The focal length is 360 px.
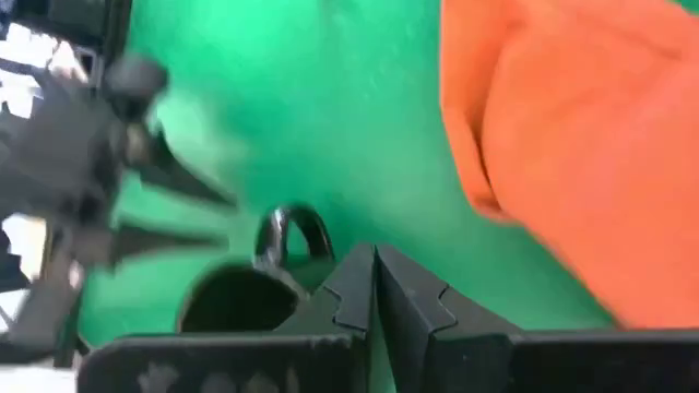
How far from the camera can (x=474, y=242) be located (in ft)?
0.626

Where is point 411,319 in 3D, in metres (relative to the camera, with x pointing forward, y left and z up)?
(0.073, -0.013, -0.025)

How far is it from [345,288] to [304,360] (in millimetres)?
39

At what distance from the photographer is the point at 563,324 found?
0.555 feet

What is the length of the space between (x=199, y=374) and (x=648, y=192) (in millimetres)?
151

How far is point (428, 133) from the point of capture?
20.5 centimetres

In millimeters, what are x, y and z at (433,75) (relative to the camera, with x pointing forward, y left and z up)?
(204, -48, 70)

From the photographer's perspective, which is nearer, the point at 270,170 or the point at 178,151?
the point at 270,170

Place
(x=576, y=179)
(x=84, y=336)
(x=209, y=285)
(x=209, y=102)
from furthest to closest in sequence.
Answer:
(x=84, y=336) > (x=209, y=102) > (x=209, y=285) > (x=576, y=179)

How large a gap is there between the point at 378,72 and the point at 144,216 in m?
0.274

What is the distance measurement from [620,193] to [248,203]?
0.764 ft

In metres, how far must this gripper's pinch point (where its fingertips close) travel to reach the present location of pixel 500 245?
0.101

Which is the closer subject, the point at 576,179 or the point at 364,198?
the point at 576,179

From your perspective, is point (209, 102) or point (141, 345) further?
point (209, 102)

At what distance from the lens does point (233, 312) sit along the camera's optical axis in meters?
0.204

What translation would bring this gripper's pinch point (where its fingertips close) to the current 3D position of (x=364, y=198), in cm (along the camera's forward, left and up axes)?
(11.7, 0.1, 1.8)

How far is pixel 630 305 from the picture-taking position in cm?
11.2

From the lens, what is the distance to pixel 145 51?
354mm

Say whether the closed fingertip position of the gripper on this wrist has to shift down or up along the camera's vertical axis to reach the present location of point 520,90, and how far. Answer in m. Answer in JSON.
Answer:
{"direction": "up", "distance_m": 0.069}

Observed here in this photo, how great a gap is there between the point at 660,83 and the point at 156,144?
27.1 cm

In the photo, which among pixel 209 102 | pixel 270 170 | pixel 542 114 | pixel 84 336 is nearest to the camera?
pixel 542 114

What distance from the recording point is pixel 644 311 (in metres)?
0.110

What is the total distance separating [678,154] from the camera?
0.423ft

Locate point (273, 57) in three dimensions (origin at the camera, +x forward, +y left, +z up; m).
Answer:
(0.267, 0.057, 0.105)

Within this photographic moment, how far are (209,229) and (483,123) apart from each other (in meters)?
0.233

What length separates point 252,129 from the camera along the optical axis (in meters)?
0.277

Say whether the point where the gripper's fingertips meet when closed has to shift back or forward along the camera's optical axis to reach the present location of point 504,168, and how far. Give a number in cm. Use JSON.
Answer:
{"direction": "forward", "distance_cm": 5.2}
